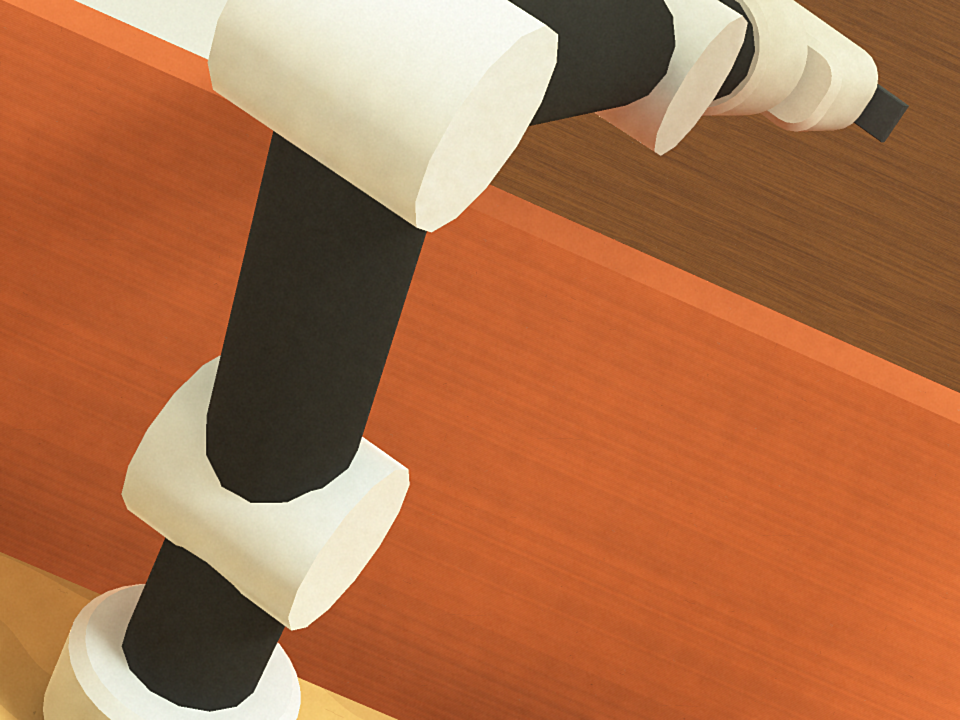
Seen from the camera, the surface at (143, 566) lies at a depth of 802 mm.
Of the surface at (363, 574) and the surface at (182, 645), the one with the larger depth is the surface at (363, 574).
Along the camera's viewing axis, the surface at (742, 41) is 815 mm out.
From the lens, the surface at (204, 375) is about 652 mm away.
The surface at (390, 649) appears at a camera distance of 805 mm.
